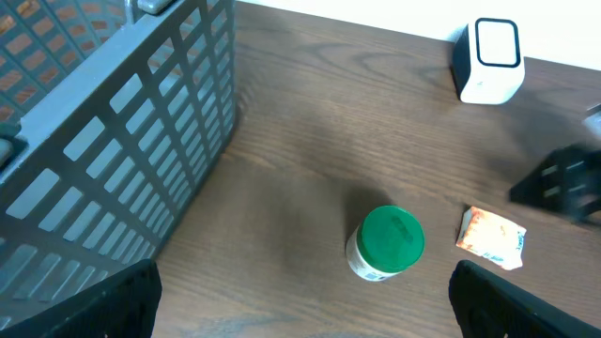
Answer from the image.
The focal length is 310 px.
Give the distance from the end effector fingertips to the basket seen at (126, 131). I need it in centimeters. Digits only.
16.1
